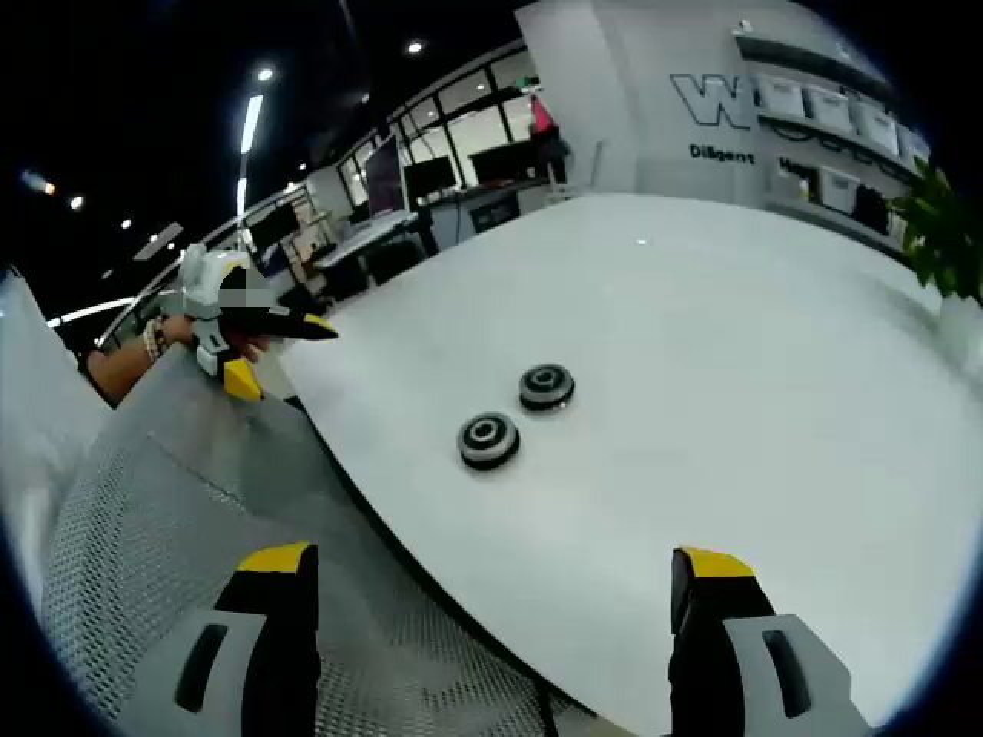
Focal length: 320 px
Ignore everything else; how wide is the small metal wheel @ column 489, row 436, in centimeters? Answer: 4.2 cm
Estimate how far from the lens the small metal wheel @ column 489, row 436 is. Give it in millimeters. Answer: 219 mm
